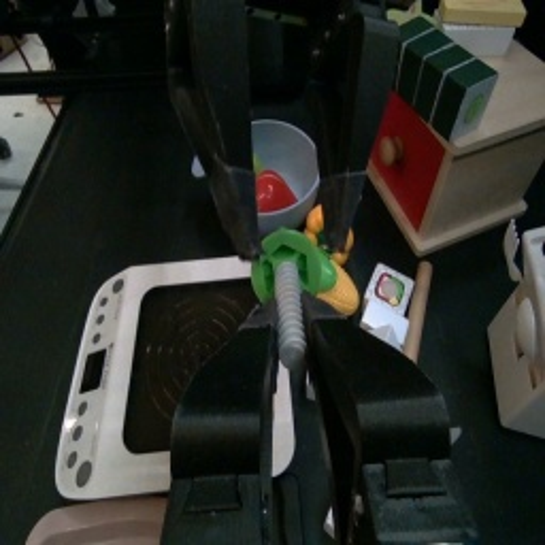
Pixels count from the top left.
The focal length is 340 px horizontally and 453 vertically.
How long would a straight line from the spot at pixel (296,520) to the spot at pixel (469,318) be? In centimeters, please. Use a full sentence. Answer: Taking depth into account, the spot at pixel (296,520) and the spot at pixel (469,318) are 22.2 cm apart.
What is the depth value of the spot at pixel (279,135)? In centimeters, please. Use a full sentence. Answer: Looking through the camera, the spot at pixel (279,135) is about 40.4 cm away.
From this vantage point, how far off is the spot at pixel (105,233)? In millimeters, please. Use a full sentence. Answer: In camera coordinates, the spot at pixel (105,233) has a depth of 384 mm.
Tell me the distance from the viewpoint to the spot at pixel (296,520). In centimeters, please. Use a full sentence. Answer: The distance between the lens and the spot at pixel (296,520) is 23.8 cm.
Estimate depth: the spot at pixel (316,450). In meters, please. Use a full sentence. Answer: The estimated depth of the spot at pixel (316,450) from the camera is 0.269 m.
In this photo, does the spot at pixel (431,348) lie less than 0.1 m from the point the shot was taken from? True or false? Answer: false
